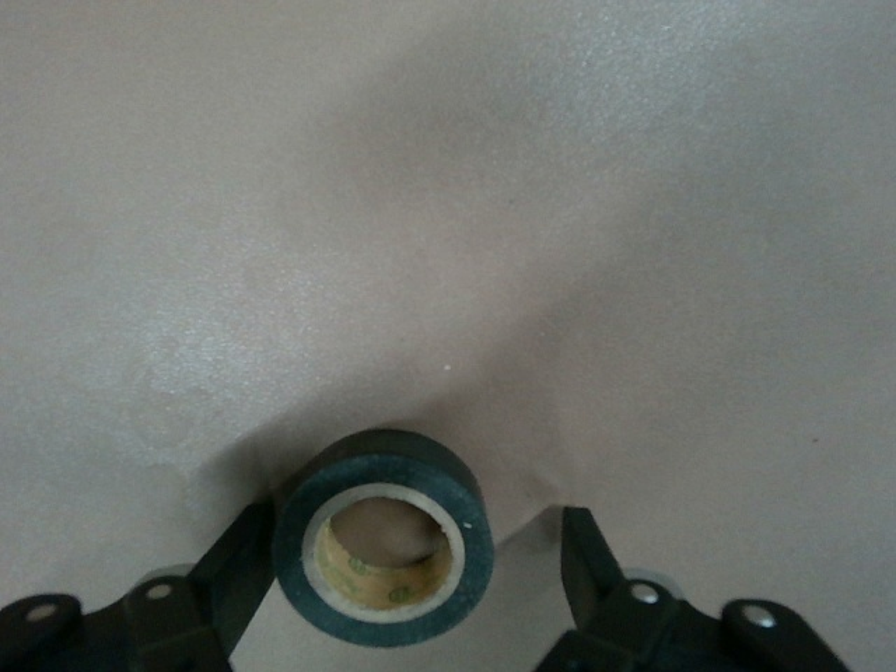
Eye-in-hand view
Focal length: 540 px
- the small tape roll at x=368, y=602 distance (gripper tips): 3.2 cm.
